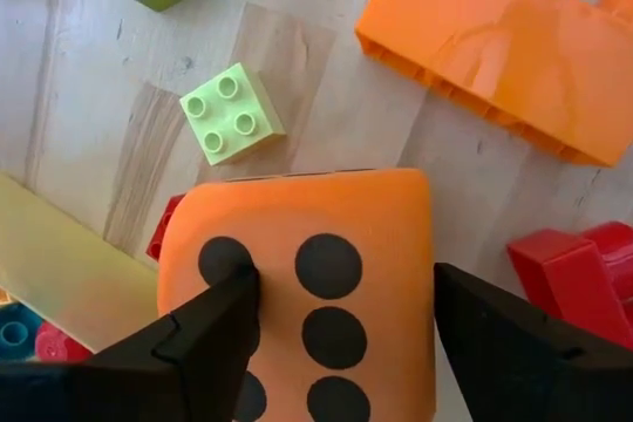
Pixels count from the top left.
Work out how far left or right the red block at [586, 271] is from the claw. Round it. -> Right: 0.07 m.
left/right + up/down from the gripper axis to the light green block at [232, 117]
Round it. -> Left: 0.04 m; up: 0.04 m.
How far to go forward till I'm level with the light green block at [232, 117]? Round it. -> Roughly 0.04 m.
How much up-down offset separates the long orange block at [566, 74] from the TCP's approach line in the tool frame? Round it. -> Up: 0.06 m.
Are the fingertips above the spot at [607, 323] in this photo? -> Yes.
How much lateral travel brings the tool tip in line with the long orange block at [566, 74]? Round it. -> Right: 0.06 m.
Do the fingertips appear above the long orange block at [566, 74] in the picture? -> No.
